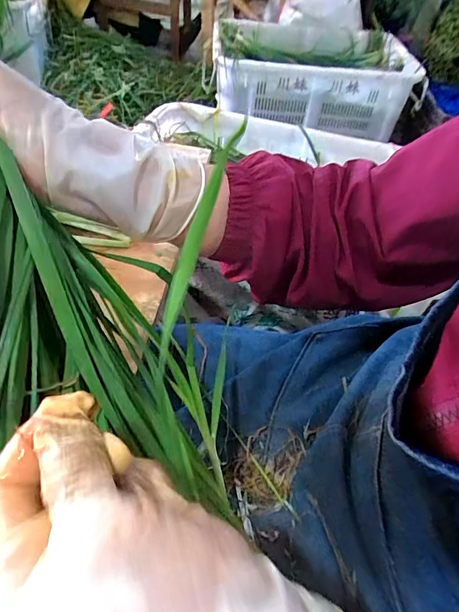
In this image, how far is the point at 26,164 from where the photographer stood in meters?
0.23

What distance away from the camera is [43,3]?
1450mm

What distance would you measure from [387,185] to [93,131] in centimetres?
19.3

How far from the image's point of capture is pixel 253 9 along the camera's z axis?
82.49 inches

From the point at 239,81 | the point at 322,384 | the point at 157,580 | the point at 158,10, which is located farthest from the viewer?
the point at 158,10

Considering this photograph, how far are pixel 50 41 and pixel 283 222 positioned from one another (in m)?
1.60

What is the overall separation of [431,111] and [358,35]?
1.139 feet

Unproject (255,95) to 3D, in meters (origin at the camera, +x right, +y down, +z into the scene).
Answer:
(0.080, -0.637, 1.239)

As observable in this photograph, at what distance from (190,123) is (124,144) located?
793 mm

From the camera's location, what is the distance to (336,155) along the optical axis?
958 mm

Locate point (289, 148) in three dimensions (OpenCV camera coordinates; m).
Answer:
(0.142, -0.376, 0.979)

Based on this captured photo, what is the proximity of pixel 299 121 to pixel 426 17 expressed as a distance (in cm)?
63.8

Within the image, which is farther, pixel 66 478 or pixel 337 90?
pixel 337 90

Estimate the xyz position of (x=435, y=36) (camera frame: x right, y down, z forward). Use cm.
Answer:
(68.6, -89.5, 136.2)

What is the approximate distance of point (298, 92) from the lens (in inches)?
48.50

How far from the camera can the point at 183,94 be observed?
5.094 ft

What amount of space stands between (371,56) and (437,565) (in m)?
1.56

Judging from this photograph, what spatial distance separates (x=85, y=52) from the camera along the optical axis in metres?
1.55

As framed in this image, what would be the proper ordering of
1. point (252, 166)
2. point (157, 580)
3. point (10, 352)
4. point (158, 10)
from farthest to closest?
point (158, 10) > point (252, 166) > point (10, 352) > point (157, 580)

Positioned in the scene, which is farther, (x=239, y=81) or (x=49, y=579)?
(x=239, y=81)

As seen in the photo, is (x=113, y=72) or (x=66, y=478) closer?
(x=66, y=478)

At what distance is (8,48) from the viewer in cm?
143.9

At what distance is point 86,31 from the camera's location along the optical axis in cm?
155.1
